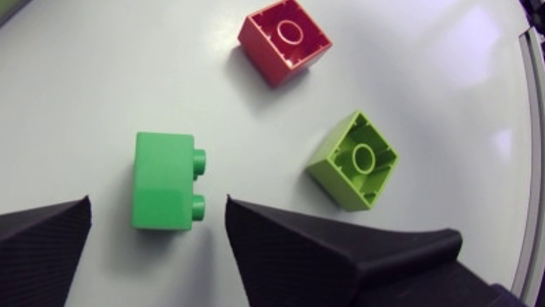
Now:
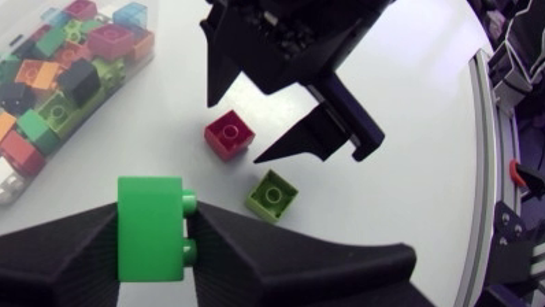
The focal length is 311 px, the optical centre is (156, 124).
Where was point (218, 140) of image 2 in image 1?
[270, 42]
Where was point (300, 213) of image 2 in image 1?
[384, 189]
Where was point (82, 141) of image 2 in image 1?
[20, 36]
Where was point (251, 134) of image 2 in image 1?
[325, 44]
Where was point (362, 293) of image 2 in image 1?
on the gripper
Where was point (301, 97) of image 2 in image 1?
[375, 12]
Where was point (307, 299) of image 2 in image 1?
on the gripper
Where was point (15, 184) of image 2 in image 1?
out of view
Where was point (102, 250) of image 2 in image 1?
on the gripper
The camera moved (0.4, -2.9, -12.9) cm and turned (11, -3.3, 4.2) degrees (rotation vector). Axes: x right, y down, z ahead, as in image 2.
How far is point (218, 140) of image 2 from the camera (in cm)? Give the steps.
Same point in image 1: (270, 42)
Lens distortion: too large to triangulate
Depth ~ 26.7 cm
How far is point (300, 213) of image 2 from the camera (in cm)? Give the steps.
Same point in image 1: (384, 189)
Lens distortion: too large to triangulate
Depth ~ 24.1 cm
